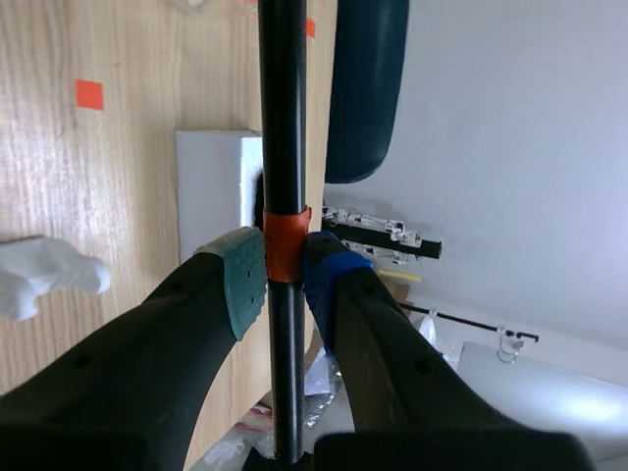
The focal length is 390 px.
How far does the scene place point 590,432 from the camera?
7.295 feet

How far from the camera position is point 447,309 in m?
2.358

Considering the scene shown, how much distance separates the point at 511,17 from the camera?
42.35 inches

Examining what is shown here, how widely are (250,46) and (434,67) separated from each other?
1046 mm

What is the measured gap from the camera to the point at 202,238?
35.9 centimetres

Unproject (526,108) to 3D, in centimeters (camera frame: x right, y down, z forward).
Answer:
(67.3, -40.8, 124.0)

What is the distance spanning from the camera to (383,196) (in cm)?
187.4

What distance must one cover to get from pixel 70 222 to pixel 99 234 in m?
0.026

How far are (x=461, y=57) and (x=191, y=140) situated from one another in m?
1.149

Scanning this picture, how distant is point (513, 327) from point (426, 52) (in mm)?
1684

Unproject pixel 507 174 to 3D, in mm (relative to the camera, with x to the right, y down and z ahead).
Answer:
(717, -227, 1459)

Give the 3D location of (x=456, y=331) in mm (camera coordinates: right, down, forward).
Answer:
(813, 583, 2279)

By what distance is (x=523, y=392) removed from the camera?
89.97 inches

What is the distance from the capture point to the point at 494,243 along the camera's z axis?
179.0 cm

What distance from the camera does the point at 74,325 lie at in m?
0.299

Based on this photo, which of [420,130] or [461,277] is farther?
[461,277]

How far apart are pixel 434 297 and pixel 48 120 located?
2378mm

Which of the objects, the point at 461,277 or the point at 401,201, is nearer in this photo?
the point at 401,201

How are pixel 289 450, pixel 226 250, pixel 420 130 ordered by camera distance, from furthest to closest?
pixel 420 130, pixel 289 450, pixel 226 250

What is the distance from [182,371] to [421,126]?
1.525 metres

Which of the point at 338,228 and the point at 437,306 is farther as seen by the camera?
the point at 437,306

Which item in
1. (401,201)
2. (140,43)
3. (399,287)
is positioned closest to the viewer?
(140,43)

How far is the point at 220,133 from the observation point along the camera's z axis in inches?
13.32
